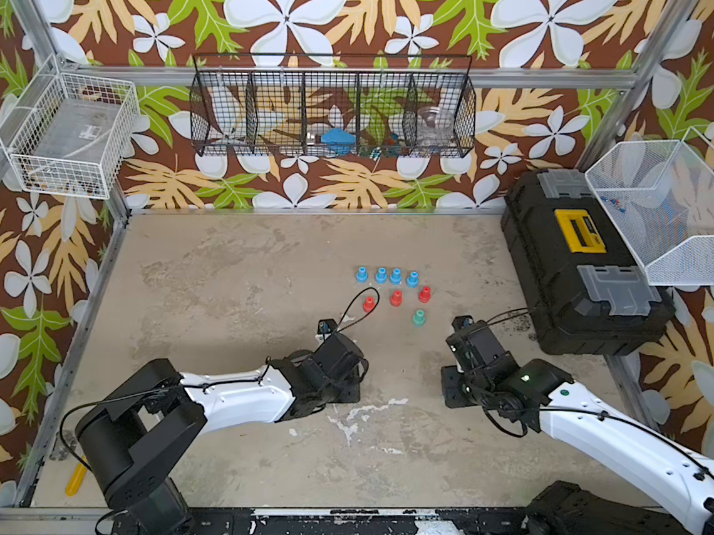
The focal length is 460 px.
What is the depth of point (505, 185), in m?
1.191
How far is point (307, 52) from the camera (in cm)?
92.5
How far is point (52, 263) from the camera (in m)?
0.955
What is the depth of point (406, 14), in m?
0.868
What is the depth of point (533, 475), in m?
0.824
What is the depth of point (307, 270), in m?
1.111
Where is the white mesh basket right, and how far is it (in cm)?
(686, 216), 83.5 cm
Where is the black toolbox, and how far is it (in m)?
(565, 248), 0.923 m
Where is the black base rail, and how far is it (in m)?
(285, 534), 0.767 m
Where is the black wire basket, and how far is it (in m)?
(279, 106), 0.989 m
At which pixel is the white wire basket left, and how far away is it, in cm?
(67, 136), 87.0 cm
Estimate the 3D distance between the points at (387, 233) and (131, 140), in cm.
67.0
